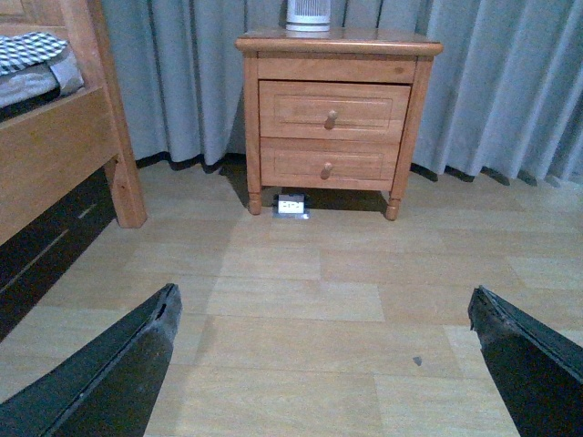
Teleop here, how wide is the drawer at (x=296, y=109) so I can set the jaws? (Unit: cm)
13.8
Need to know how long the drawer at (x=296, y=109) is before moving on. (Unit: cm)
36.4
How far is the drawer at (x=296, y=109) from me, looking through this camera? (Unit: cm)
91.0
